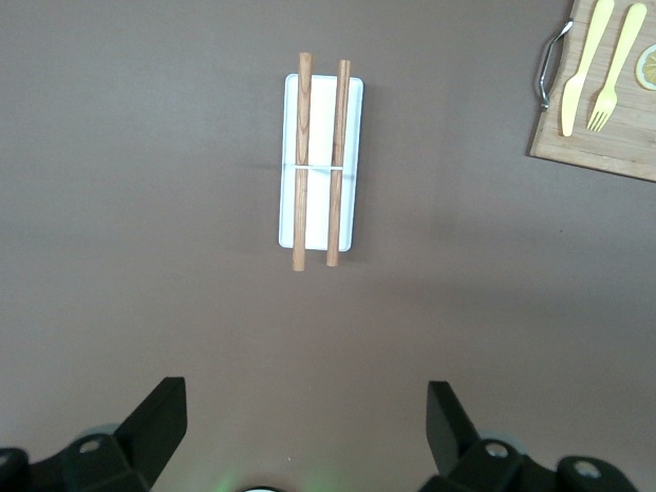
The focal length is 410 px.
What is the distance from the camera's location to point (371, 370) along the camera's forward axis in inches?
25.55

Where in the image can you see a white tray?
[352, 151]

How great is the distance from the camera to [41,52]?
0.56m

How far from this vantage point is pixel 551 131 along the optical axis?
55.6 cm

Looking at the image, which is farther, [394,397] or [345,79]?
[394,397]

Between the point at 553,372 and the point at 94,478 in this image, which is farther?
the point at 553,372

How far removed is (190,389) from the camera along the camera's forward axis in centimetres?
66.3

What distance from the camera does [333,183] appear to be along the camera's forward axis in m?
0.49

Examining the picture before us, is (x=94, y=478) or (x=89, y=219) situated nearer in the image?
(x=94, y=478)

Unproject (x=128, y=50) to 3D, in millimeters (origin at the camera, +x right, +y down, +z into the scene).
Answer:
(-274, -269, 562)

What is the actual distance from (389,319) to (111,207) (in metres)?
0.45

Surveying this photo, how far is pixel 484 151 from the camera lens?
578 millimetres

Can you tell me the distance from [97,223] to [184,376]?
10.74 inches

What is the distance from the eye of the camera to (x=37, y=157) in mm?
593

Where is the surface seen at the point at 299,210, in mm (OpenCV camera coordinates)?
(-33, -40, 471)

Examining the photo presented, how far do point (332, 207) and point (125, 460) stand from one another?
405mm

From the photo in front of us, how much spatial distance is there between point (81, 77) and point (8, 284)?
13.24 inches

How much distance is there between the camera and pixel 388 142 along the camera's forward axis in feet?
1.90

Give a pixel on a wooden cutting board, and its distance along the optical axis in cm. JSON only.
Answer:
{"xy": [614, 139], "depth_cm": 55.5}
